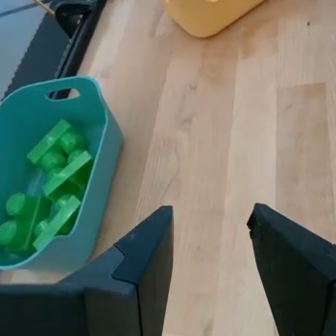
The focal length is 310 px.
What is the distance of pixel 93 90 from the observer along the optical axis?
1.108ft

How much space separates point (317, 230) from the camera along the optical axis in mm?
246

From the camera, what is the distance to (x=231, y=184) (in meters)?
0.295

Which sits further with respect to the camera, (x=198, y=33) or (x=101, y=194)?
(x=198, y=33)

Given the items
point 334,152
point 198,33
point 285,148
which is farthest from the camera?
point 198,33

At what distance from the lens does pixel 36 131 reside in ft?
1.313

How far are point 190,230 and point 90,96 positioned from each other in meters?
0.184

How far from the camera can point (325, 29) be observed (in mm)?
342

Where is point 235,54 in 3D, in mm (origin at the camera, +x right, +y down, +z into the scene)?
(83, -139, 377)

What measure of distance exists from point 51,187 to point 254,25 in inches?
12.30

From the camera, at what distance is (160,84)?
402 millimetres

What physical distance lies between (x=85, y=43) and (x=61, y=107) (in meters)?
0.183

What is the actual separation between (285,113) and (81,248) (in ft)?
0.786

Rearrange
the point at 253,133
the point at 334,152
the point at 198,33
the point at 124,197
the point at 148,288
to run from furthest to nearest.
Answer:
the point at 198,33 → the point at 124,197 → the point at 253,133 → the point at 334,152 → the point at 148,288

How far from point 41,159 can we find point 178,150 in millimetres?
163

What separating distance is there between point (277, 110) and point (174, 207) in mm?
145

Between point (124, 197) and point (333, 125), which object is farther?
point (124, 197)

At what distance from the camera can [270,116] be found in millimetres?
315

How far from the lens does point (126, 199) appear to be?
0.335 metres

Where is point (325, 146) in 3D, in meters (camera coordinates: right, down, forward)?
(0.144, -0.020, 0.277)

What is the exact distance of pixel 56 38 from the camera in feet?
7.545

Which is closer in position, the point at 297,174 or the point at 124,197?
the point at 297,174

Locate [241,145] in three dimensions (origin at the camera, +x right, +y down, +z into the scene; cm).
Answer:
(7.5, -2.3, 31.2)
